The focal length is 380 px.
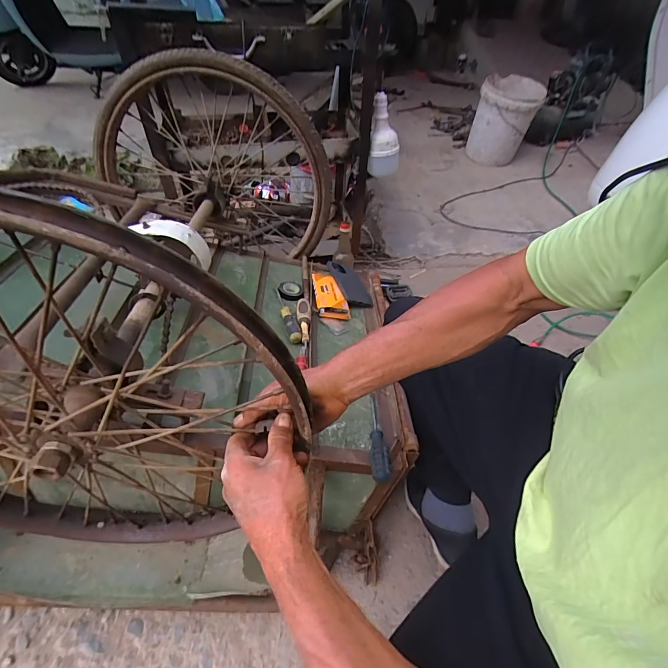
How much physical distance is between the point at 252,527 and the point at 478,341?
311 mm

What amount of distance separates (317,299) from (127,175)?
178.8 cm

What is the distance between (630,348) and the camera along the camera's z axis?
0.947 ft

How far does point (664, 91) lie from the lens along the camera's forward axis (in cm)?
134.5

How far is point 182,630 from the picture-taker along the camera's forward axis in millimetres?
672

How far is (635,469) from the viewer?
237 mm

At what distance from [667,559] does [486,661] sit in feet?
0.649

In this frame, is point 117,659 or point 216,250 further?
point 216,250

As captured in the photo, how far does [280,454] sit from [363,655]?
0.537 ft

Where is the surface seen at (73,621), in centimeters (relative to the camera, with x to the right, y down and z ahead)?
(-46.8, 51.8, 68.1)

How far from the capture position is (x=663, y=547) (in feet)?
0.713

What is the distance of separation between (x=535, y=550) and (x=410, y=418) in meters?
0.354

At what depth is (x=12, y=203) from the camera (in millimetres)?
274

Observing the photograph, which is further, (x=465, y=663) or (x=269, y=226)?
(x=269, y=226)

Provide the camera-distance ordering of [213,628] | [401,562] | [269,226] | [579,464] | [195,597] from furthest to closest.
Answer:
[269,226], [401,562], [213,628], [195,597], [579,464]

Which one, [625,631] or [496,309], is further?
[496,309]

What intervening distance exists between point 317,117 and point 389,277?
26.63 inches

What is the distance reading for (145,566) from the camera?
63.2 cm

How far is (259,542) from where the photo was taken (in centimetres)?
32.0

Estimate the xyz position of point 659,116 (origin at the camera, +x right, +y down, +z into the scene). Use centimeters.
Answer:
(119.1, -79.6, 138.7)

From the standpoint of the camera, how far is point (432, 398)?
641 millimetres

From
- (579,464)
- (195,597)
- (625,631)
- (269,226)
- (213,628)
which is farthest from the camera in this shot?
(269,226)

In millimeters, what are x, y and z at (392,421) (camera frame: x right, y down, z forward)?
(107, 160, 691)
